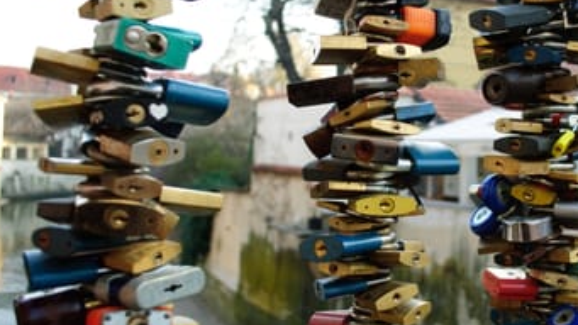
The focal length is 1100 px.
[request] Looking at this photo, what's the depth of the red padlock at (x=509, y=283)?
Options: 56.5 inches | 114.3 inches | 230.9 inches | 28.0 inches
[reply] 28.0 inches
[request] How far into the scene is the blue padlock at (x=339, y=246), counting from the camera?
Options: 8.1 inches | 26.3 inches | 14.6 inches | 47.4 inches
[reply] 26.3 inches
